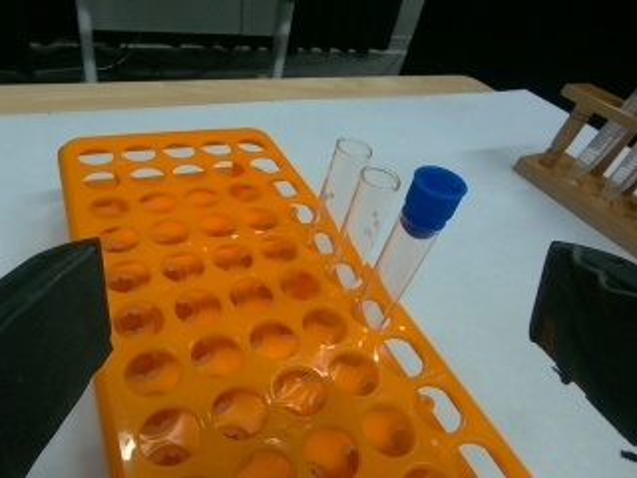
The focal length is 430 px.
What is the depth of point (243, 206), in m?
0.22
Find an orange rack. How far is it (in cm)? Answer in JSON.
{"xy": [253, 385], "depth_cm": 14.8}
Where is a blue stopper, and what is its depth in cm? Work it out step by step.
Position in the image: (438, 186)
Edge pixels: (414, 233), (446, 169)
Size in the image = sqrt((446 - 414)**2 + (233 - 169)**2) = 72 px
True size ~ 2.2 cm
Distance from the camera = focal length * true size / size in the image = 430 * 2.2 / 72 = 13.1 cm
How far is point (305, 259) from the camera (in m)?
0.20
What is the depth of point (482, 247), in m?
0.31
